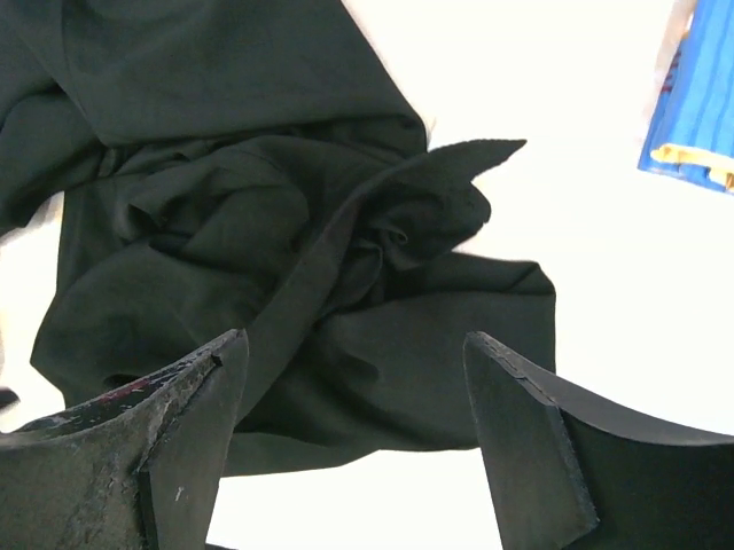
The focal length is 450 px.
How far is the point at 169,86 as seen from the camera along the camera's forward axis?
28.2 cm

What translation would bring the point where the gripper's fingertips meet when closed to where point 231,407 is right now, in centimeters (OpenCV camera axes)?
(-3.6, 1.8, -1.8)

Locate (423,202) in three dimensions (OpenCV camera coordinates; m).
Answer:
(0.037, -0.050, 0.295)

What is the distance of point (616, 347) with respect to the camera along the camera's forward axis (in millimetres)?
294

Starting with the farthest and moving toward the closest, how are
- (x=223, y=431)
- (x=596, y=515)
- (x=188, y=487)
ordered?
(x=223, y=431) → (x=188, y=487) → (x=596, y=515)

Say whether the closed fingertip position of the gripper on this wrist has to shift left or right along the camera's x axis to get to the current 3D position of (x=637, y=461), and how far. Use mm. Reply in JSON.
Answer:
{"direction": "right", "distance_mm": 39}

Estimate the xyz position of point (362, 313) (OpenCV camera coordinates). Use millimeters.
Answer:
(-2, 20, 268)

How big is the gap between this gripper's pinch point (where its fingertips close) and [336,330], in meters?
0.129

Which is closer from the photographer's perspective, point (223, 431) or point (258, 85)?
point (223, 431)

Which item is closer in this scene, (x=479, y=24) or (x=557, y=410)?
(x=557, y=410)

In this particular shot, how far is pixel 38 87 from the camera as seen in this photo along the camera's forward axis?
11.89 inches

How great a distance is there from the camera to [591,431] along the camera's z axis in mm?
70

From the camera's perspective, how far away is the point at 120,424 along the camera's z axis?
7.5 cm

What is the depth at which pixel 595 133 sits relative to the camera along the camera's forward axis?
29.8cm

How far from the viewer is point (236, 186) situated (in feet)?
0.870

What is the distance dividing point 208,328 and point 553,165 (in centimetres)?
25.1

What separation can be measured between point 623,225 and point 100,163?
1.238ft

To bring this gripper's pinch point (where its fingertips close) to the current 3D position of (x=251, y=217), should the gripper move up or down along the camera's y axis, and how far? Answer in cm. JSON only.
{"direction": "up", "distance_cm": 5.9}

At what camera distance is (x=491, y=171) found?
0.309 metres

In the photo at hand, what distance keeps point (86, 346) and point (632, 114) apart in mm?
397

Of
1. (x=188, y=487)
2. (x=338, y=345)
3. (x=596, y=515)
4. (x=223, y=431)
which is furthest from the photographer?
(x=338, y=345)

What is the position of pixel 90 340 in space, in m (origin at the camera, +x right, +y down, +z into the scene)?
(-0.187, 0.042, 0.300)

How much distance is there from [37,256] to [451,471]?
1.209 feet

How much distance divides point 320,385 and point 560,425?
9.22 inches

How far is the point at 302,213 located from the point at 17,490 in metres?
0.242

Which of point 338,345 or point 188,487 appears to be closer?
point 188,487

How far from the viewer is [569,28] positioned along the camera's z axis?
0.990 ft
